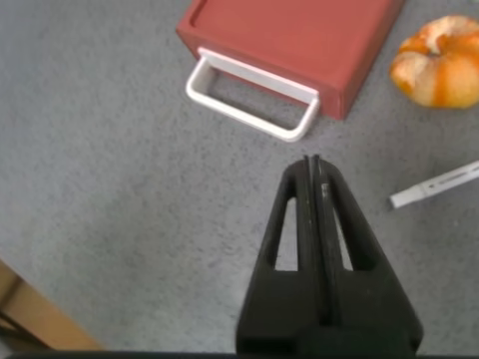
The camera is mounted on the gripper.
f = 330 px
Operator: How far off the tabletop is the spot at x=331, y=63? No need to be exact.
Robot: 8 cm
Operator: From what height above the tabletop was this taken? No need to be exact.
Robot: 35 cm
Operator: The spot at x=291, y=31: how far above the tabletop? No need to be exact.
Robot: 8 cm
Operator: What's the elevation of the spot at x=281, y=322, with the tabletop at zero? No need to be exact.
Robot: 27 cm
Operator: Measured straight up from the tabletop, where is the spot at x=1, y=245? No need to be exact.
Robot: 0 cm
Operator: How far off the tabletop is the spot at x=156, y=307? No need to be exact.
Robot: 0 cm
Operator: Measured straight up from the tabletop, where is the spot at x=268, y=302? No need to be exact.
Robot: 27 cm
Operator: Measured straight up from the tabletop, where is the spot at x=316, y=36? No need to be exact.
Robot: 8 cm
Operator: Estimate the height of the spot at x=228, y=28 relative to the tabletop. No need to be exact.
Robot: 8 cm
